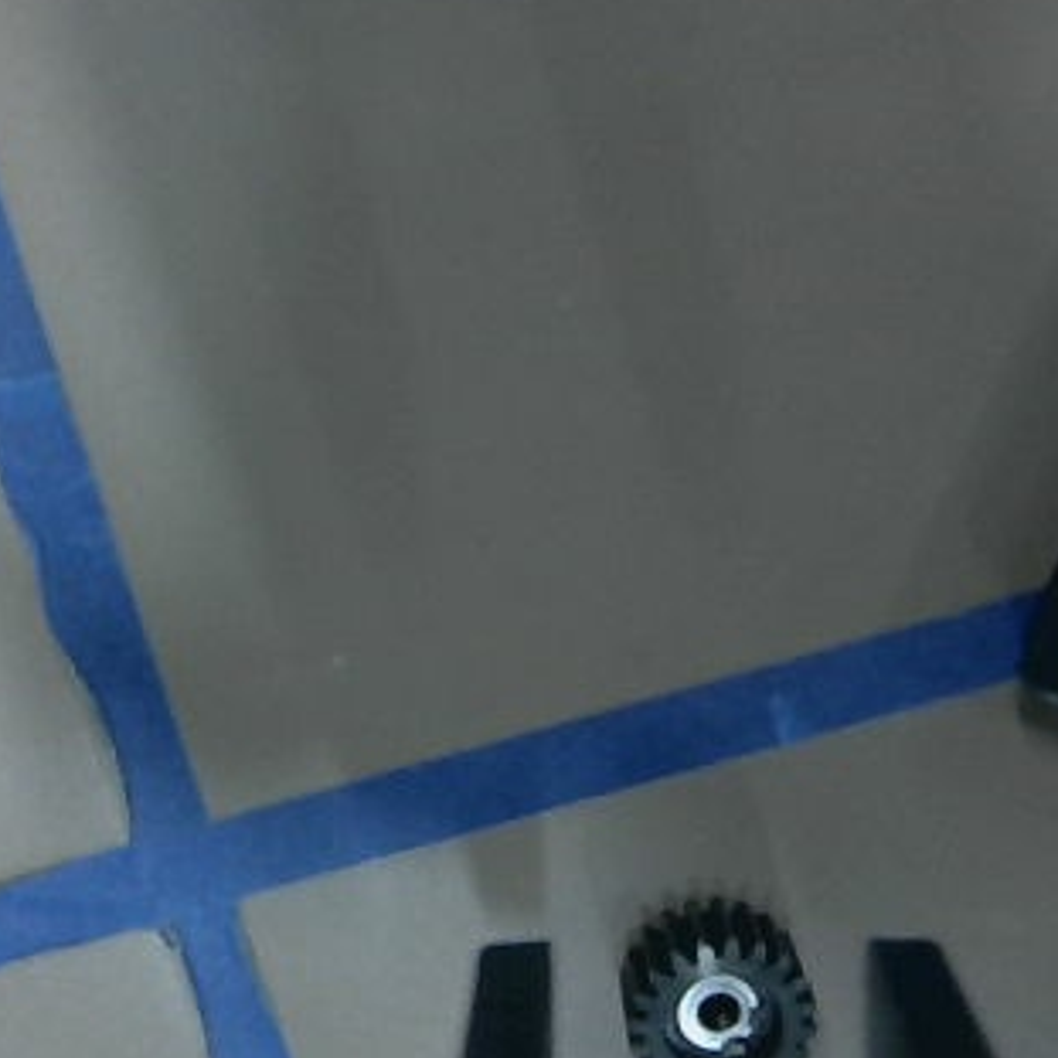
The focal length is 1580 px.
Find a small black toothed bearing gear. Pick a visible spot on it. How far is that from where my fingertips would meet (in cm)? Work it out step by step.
Where the fingertips would meet: at (709, 1038), depth: about 16.0 cm
Small black toothed bearing gear: at (719, 995), depth: about 19.1 cm
Ahead = object depth - fingertip depth = 19.1 - 16.0 = 3.1 cm
Right of the fingertips: about 0.4 cm
Down from the fingertips: about 0.6 cm
Total distance = sqrt(ahead^2 + right^2 + down^2) = sqrt(3.1^2 + 0.4^2 + 0.6^2) = 3.2 cm
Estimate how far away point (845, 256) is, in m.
0.179
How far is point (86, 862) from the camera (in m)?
0.186
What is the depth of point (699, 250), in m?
0.178
